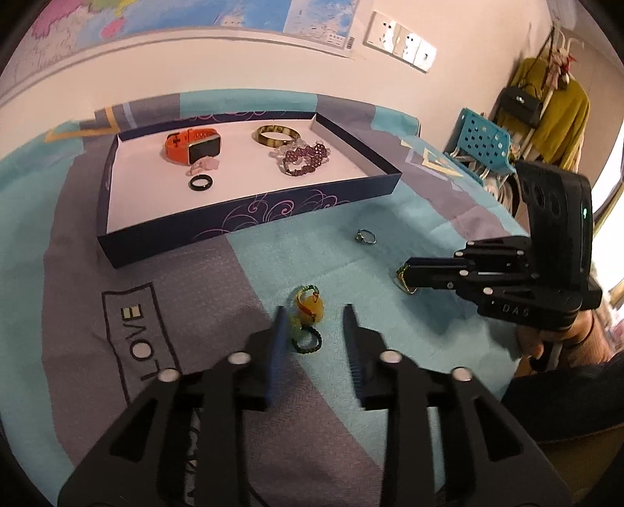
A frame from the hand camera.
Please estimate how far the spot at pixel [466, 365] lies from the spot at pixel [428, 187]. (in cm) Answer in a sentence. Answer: It's about 27.0 cm.
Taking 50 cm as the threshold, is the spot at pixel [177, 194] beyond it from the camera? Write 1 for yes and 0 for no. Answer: 0
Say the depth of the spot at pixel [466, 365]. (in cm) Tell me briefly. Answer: Looks like 14.6 cm.
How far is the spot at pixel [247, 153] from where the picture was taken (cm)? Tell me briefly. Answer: 25.6 cm from the camera.
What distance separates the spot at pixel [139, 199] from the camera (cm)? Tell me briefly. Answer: 16.9 cm.
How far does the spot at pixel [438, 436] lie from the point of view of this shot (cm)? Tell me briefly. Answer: 10.5 cm from the camera.
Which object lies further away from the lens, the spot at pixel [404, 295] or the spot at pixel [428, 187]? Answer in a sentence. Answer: The spot at pixel [428, 187] is more distant.
